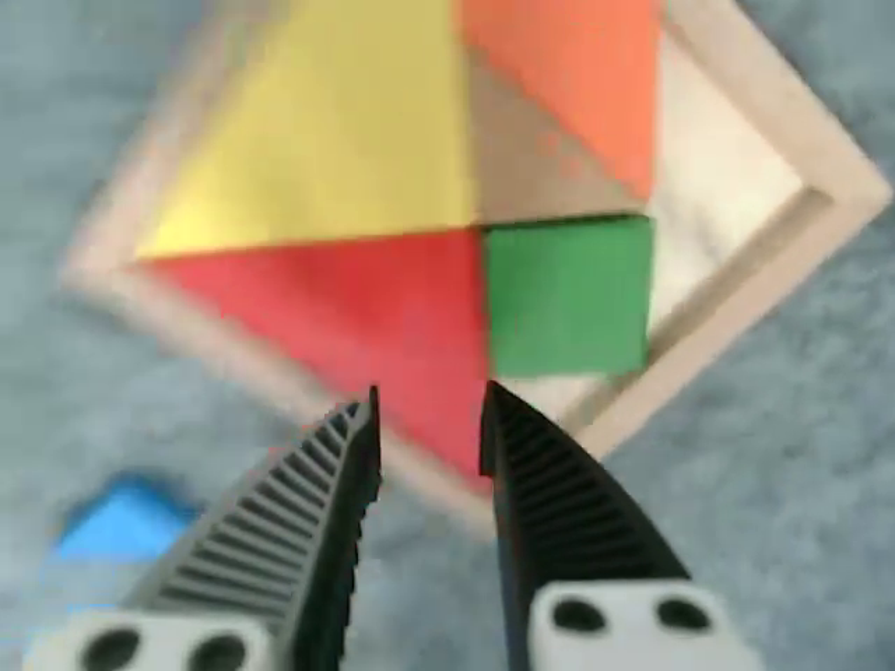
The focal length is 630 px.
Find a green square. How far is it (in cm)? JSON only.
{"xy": [569, 280], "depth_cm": 13.8}
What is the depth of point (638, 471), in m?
0.165
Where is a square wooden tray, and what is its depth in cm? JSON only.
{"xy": [765, 185], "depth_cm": 13.2}
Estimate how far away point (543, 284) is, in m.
0.138
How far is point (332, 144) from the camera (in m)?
0.122
